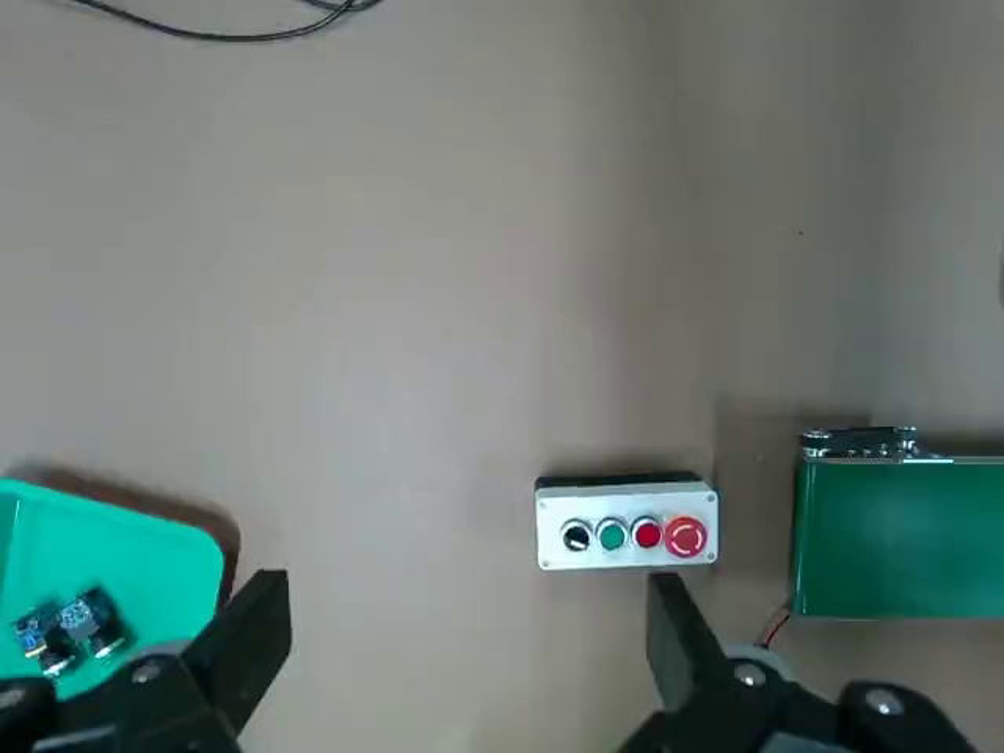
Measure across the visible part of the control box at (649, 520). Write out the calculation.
Real span: about 16.9 cm
Endpoints: (537, 524), (717, 518)
Apparent span = sqrt((717 - 537)^2 + (524 - 518)^2) = 180 px
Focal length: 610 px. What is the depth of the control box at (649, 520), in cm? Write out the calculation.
Depth = focal length * real span / apparent span = 610 * 16.9 / 180 = 57.3 cm
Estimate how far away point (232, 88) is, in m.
0.59
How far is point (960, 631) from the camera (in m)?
0.65
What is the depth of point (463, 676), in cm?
67.1
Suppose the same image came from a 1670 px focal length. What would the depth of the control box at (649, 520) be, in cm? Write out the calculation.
Depth = focal length * real span / apparent span = 1670 * 16.9 / 180 = 156.8 cm
